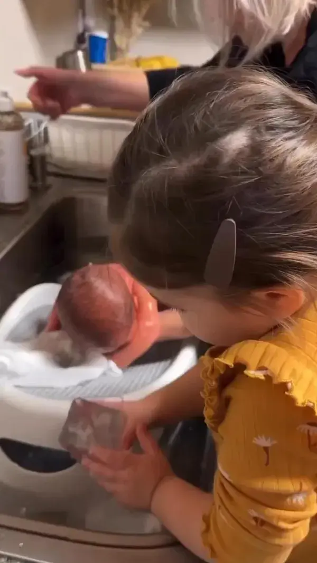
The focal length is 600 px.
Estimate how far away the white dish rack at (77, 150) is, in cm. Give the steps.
Endpoints: (21, 113), (133, 122)
Real size ≈ 18.1 cm
Apparent size = √((133 − 21)² + (122 − 113)²) = 112 px
Depth = focal length × real size ÷ apparent size = 600 × 18.1 ÷ 112 = 97.0 cm
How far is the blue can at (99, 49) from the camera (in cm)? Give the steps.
Endpoints: (98, 31), (96, 64)
Real size ≈ 7.3 cm
Apparent size = √((98 − 96)² + (64 − 31)²) = 33 px
Depth = focal length × real size ÷ apparent size = 600 × 7.3 ÷ 33 = 132.7 cm
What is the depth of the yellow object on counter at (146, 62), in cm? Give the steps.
Endpoints: (104, 66), (178, 61)
Real size ≈ 15.4 cm
Apparent size = √((178 − 104)² + (66 − 61)²) = 74 px
Depth = focal length × real size ÷ apparent size = 600 × 15.4 ÷ 74 = 124.9 cm
